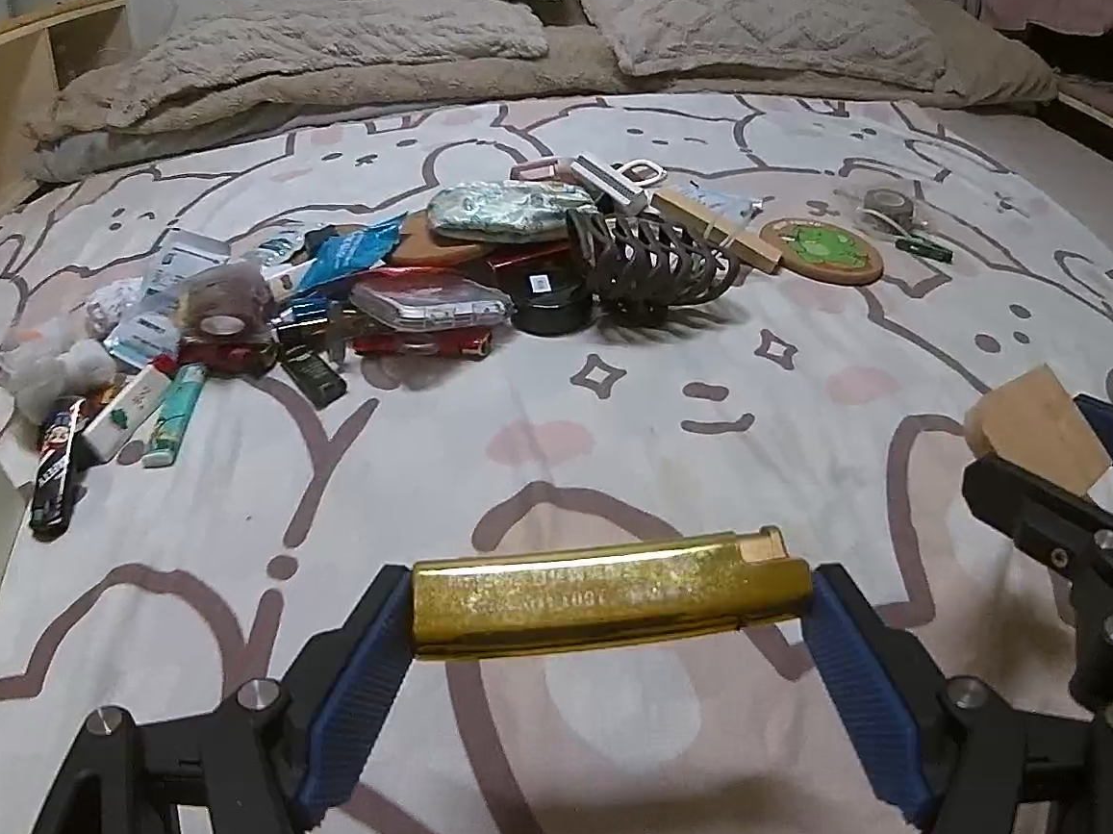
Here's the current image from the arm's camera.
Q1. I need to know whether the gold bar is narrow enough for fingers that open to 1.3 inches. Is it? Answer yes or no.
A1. yes

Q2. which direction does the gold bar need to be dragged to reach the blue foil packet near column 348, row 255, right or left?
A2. left

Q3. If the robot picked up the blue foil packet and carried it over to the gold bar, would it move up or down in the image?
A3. down

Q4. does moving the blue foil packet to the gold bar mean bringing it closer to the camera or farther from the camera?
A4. closer

